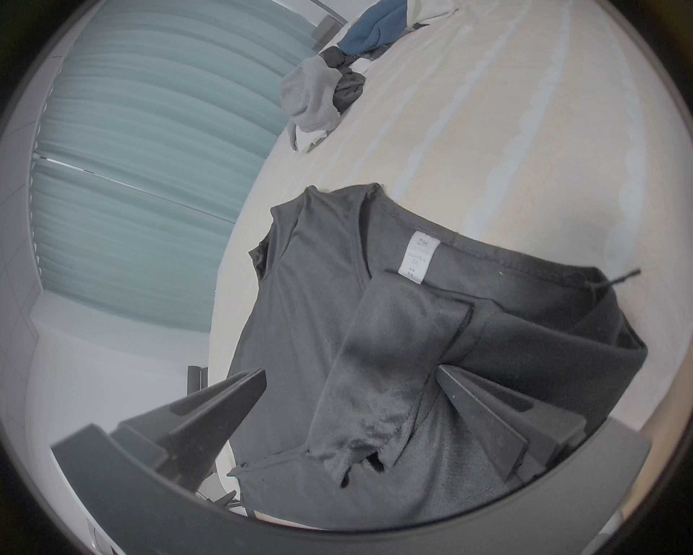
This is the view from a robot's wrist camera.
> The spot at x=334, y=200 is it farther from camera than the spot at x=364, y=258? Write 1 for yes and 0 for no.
1
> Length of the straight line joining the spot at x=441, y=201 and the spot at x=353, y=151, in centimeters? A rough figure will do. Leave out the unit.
16
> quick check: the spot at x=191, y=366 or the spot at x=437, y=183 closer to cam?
spot at x=437, y=183
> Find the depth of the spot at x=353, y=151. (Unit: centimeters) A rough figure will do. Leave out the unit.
22
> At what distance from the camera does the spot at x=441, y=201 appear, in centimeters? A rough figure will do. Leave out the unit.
12
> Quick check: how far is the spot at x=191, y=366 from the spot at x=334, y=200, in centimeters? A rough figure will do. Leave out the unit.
254
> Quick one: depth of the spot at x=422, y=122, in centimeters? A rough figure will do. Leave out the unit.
14
